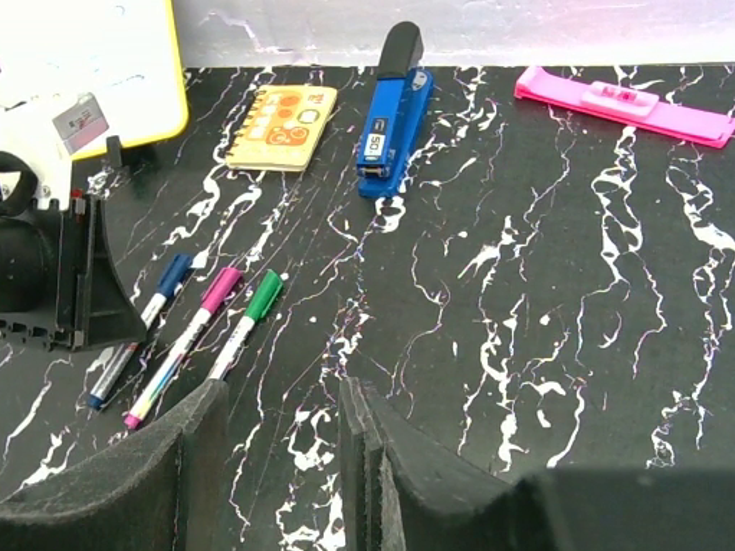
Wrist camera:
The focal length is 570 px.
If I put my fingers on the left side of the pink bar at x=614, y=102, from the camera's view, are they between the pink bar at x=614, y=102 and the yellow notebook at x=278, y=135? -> yes
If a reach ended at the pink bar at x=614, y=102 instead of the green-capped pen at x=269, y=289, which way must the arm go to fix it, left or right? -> left
